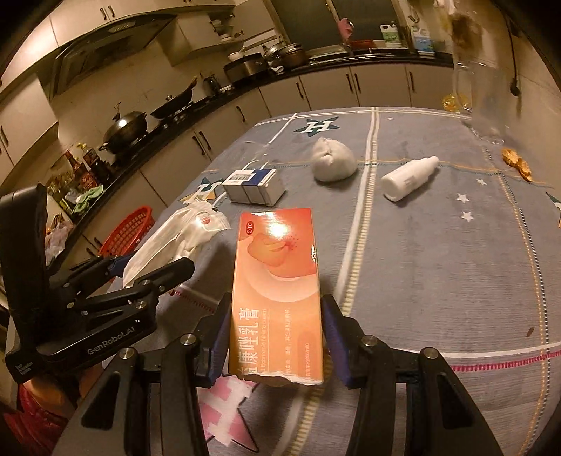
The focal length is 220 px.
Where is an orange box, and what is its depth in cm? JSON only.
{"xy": [275, 334], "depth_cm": 9.8}
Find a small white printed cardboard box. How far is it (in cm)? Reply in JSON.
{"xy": [244, 186], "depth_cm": 26.4}
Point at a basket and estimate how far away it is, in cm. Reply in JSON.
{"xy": [133, 228], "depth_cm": 48.0}
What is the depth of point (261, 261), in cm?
12.1
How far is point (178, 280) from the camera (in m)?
0.15
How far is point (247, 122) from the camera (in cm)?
135.4
